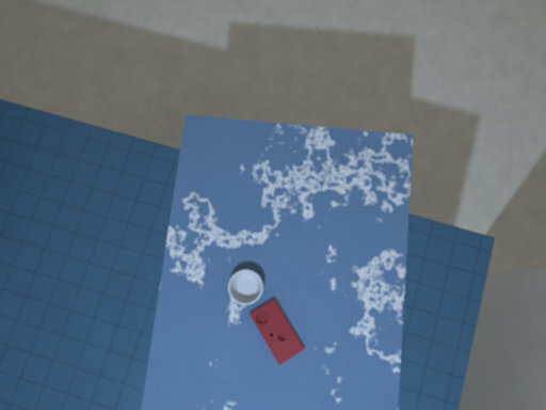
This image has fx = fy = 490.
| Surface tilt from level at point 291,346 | 0 degrees |
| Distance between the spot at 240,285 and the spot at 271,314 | 3.0 inches |
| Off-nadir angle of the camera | 12 degrees |
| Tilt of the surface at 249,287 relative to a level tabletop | 0 degrees |
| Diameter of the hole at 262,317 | 0.9 inches |
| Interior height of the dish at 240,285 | 1.0 inches |
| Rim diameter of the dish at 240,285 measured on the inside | 2.2 inches |
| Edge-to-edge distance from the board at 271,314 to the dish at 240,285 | 0.6 inches |
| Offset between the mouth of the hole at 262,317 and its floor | 0.2 inches |
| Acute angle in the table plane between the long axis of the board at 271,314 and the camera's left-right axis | 59 degrees |
